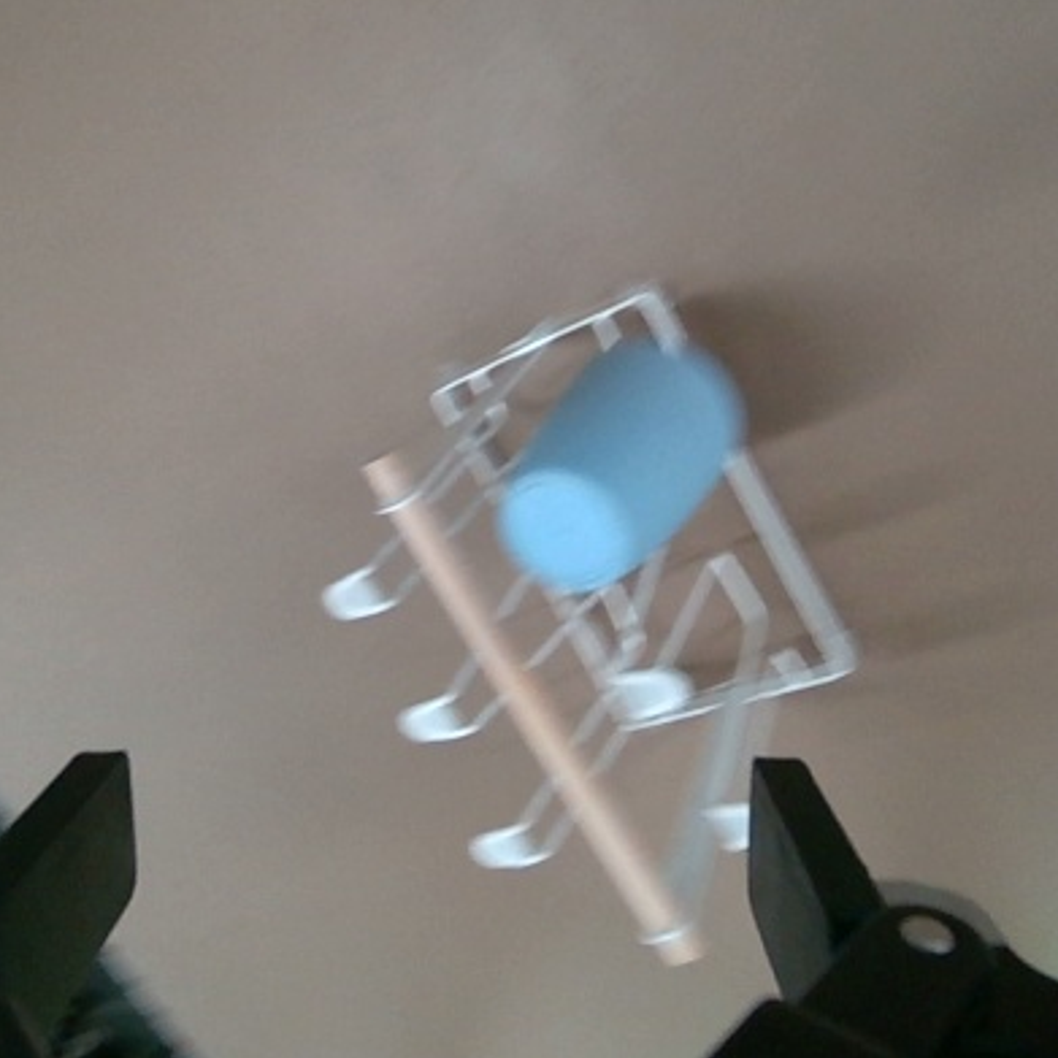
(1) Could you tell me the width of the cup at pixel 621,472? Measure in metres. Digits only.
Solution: 0.067
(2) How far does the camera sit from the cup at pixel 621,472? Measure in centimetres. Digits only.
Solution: 38.2
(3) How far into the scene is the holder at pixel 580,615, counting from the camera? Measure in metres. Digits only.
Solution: 0.599
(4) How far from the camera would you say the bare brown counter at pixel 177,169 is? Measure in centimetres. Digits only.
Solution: 57.6
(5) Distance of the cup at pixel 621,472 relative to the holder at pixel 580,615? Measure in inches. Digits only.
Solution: 9.3
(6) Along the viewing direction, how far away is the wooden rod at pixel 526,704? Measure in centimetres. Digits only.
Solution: 40.9
